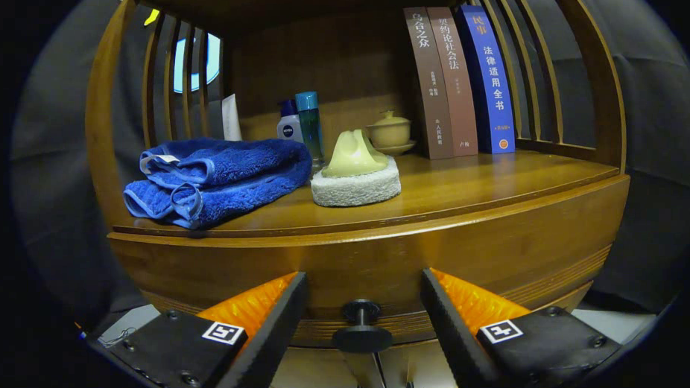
Q1. Is there a folded blue towel in view?
A1. Yes

Q2. So how far away from us is the spot at (300, 80) in this picture? (Unit: cm) Roughly is fine. Write numbers in words.
A2. Forty-four centimetres

Q3. More than 7 centimetres between the camera and the spot at (562, 163)?
A3. Yes

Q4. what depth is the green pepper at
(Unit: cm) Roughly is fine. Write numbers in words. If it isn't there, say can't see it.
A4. can't see it

Q5. Locate a bottle with one point. If it isn't there, say can't see it.
A5. (290, 124)

